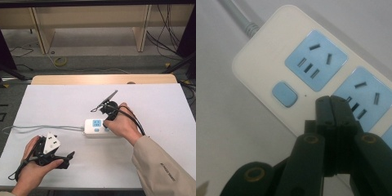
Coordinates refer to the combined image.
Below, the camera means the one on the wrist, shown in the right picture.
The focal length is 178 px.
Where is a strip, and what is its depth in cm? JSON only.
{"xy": [264, 45], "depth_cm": 13.3}
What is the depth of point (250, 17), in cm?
16.9
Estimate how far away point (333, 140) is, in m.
0.076
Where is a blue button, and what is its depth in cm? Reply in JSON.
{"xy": [285, 95], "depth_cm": 12.6}
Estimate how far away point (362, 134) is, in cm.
7.4
